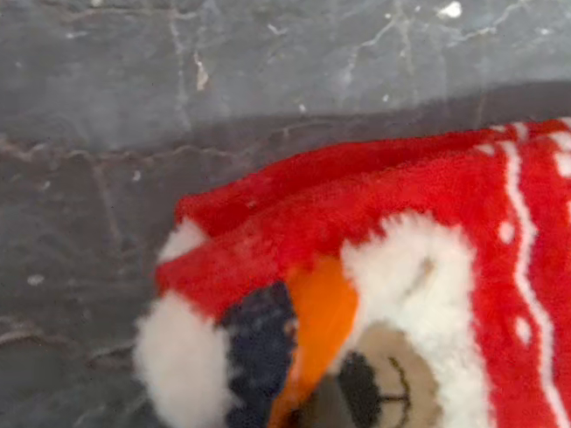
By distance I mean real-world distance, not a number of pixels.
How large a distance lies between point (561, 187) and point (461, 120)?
0.90 inches

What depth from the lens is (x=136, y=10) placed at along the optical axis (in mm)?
95

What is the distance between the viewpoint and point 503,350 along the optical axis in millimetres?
119

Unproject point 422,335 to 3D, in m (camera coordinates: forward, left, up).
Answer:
(0.111, -0.024, -0.019)

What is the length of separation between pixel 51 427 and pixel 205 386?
0.109 ft

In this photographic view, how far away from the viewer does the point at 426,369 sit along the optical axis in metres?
0.112

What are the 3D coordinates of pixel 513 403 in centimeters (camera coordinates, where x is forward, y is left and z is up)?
(12.0, -4.2, -3.2)

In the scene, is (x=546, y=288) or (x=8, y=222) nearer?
(x=8, y=222)

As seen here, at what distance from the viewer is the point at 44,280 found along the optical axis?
9.6 cm

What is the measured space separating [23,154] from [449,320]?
0.079m

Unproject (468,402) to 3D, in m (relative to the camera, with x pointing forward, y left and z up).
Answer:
(0.116, -0.033, -0.030)

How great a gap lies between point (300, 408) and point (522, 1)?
0.090 metres

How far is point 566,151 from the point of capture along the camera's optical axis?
0.121 m

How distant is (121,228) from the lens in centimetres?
9.9

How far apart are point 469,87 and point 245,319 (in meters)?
0.068

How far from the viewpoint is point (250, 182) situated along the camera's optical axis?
0.345ft

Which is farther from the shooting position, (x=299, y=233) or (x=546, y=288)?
(x=546, y=288)

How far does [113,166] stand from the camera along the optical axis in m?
0.097

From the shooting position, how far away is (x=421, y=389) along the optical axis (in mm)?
111

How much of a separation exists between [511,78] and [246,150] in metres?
0.060
